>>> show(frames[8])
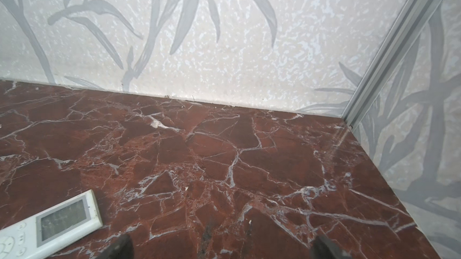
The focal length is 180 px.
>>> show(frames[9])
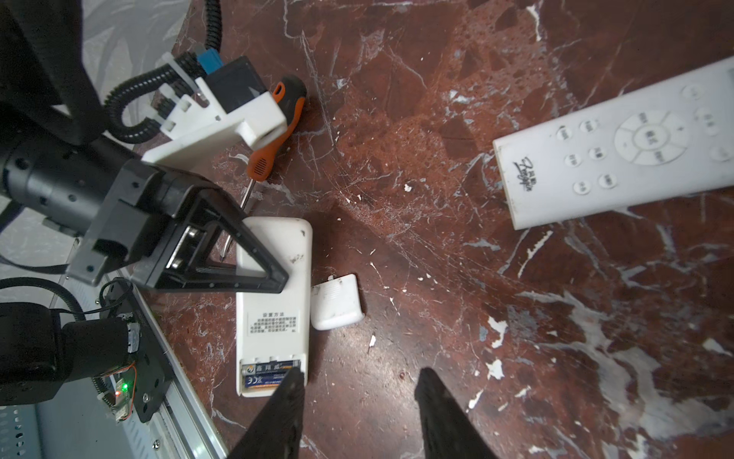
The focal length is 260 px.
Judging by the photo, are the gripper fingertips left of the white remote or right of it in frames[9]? Left.
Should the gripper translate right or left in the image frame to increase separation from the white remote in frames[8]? Right.
